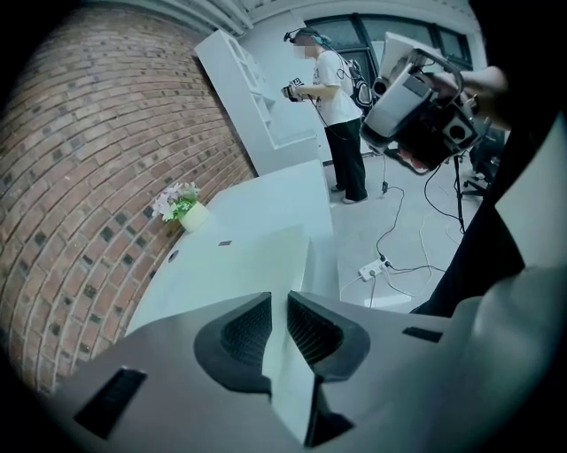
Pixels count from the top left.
### How far is the point at (265, 189) from me, looking through this camera?
Approx. 0.508 meters.

### Could you figure out which of the worktop at (292, 190) and the point at (342, 149) is farther away?
The point at (342, 149).

### Quick one: depth of the point at (290, 106)?
Approx. 1.389 meters.

### Say the depth of the point at (274, 114).
Approx. 1.474 meters.

### For this photo, is the point at (253, 152) or the point at (275, 196) closer to the camera?
The point at (275, 196).

### Can you tell how far the point at (308, 134) is from the camera?
Approx. 1.078 meters.

